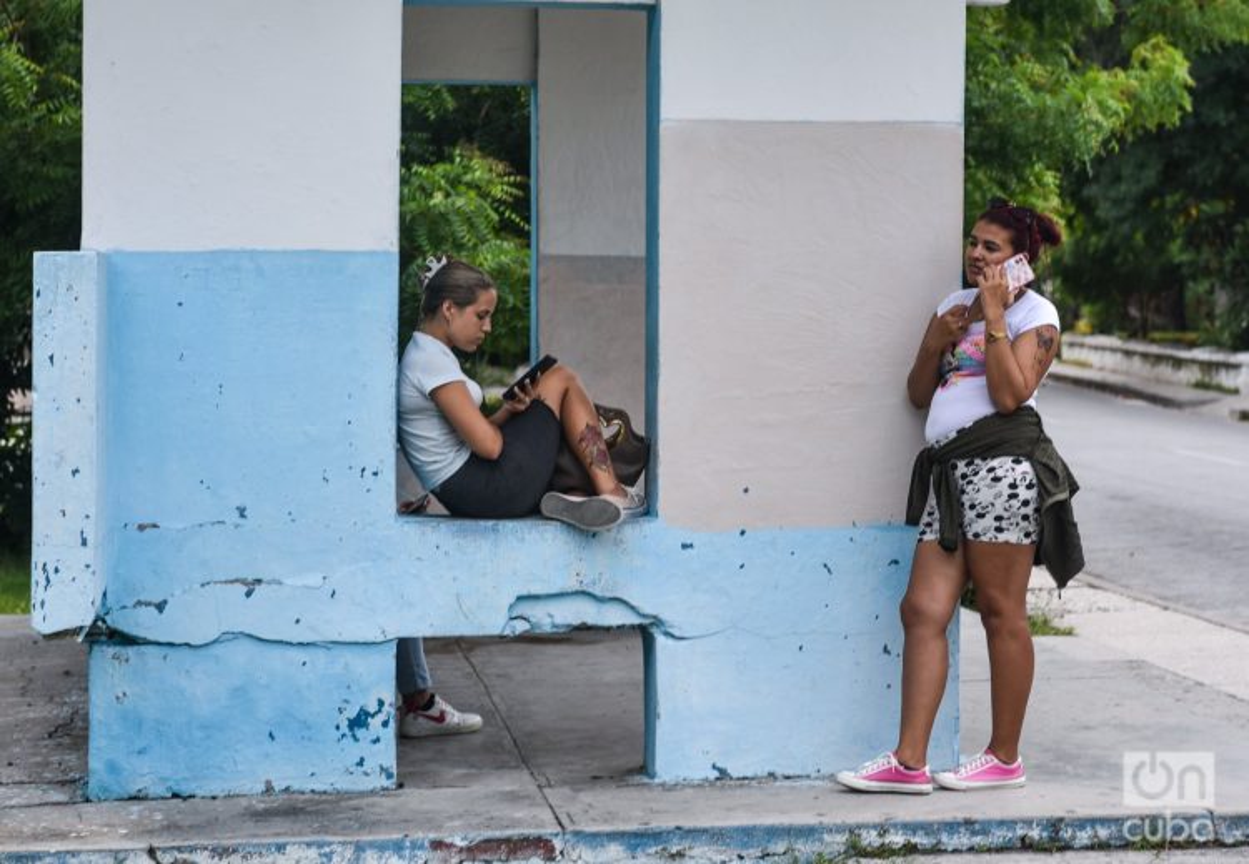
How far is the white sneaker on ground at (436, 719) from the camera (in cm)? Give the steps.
Edges: (399, 726), (482, 717)
Physical span ≈ 29.4 cm
Span in pixels = √((482 − 399)² + (726 − 717)²) = 83 px
Focal length ≈ 4050 px
Depth = focal length × physical span ÷ span in pixels = 4050 × 29.4 ÷ 83 = 1434.6 cm
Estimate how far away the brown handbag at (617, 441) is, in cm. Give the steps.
Edges: (559, 452), (650, 451)
Physical span ≈ 28.9 cm
Span in pixels = √((650 − 559)² + (452 − 451)²) = 91 px
Depth = focal length × physical span ÷ span in pixels = 4050 × 28.9 ÷ 91 = 1286.2 cm
